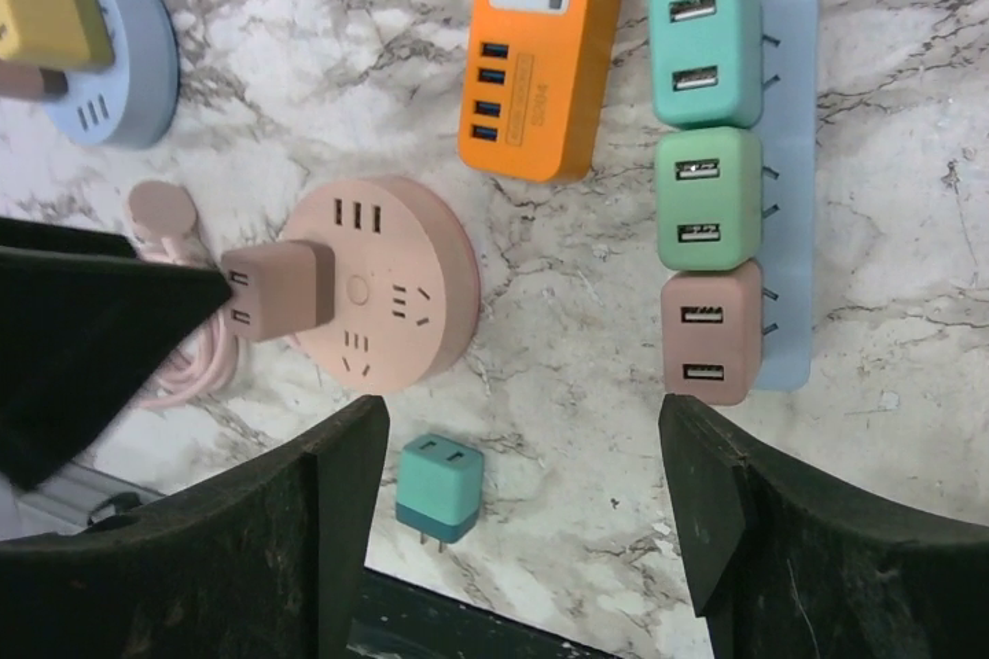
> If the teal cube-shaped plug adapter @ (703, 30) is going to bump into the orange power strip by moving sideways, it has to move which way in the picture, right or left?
left
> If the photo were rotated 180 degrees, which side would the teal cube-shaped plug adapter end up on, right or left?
left
